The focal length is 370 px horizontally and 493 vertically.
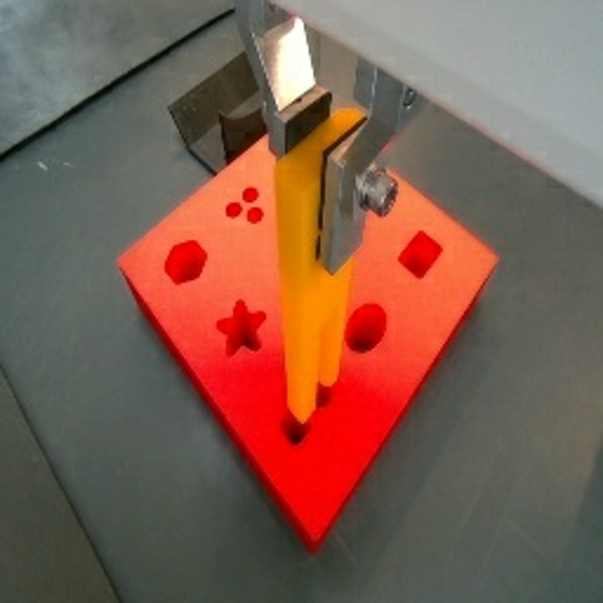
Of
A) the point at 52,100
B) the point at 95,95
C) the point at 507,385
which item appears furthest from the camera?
the point at 95,95

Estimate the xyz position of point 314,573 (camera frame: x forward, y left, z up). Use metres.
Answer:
(0.254, -0.014, -0.140)

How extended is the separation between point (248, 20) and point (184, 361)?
20.3cm

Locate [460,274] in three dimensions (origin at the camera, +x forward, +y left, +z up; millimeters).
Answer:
(301, -136, 18)

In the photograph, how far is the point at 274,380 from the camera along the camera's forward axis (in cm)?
26.2

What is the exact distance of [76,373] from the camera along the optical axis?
1.040ft

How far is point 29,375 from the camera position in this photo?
31.7 centimetres

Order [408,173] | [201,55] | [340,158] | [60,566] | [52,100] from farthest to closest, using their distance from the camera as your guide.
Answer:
[201,55], [52,100], [408,173], [60,566], [340,158]

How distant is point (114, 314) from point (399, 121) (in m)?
0.317

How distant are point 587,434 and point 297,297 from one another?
0.284m

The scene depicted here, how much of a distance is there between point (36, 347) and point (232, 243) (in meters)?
0.191

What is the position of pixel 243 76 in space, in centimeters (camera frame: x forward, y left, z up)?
(46.3, 6.4, 21.5)

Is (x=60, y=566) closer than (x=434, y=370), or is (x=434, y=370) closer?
(x=60, y=566)

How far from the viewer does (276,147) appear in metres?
0.125

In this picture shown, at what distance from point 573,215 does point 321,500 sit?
1.205 ft

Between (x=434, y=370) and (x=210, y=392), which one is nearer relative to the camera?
(x=210, y=392)

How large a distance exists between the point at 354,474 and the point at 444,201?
267 millimetres

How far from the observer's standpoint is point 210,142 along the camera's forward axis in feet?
1.426

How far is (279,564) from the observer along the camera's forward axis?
25.6 centimetres

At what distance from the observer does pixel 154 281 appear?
11.73 inches

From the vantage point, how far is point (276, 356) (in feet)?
0.884

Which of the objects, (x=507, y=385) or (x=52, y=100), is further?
(x=52, y=100)

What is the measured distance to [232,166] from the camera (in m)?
0.355
